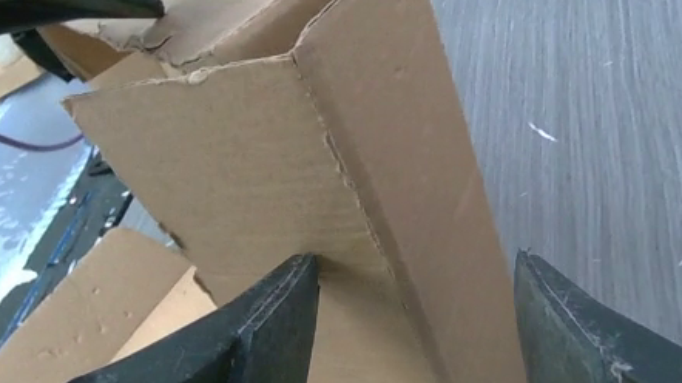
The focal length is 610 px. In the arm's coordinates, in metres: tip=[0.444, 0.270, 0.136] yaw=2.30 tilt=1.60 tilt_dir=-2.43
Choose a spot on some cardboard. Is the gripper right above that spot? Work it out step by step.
Cardboard: pixel (289, 121)
Spot straight below the gripper: (410, 258)
Offset right in the picture ≈ -0.003 m
Offset up in the picture ≈ 0.001 m
Picture right, in the arm's axes = (cos(yaw), sin(yaw)) = (cos(2.30), sin(2.30)) = (-0.666, 0.746)
Picture up, in the arm's axes = (-sin(yaw), cos(yaw)) = (-0.746, -0.666)
Move = offset right * picture right + offset up * picture up = -0.003 * (-0.666, 0.746) + 0.001 * (-0.746, -0.666) = (0.001, -0.003) m
Target = tip + move = (0.444, 0.270) + (0.001, -0.003) = (0.445, 0.267) m
Distance to move = sqrt(0.001^2 + (-0.003)^2) = 0.003 m
Lined up (within 0.02 m)? 0.003 < 0.02, so yes
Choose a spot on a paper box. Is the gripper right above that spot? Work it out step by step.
Paper box: pixel (130, 294)
Spot straight below the gripper: (410, 258)
Offset right in the picture ≈ -0.264 m
Offset up in the picture ≈ 0.129 m (as if seen from straight overhead; perspective puts the point's pixel below the landing spot)
Picture right, in the arm's axes = (cos(yaw), sin(yaw)) = (cos(2.30), sin(2.30)) = (-0.666, 0.746)
Picture up, in the arm's axes = (-sin(yaw), cos(yaw)) = (-0.746, -0.666)
Move = offset right * picture right + offset up * picture up = -0.264 * (-0.666, 0.746) + 0.129 * (-0.746, -0.666) = (0.080, -0.283) m
Target = tip + move = (0.444, 0.270) + (0.080, -0.283) = (0.524, -0.013) m
Distance to move = sqrt(0.080^2 + (-0.283)^2) = 0.294 m
Lined up (within 0.02 m)? 0.294 >= 0.02, so no
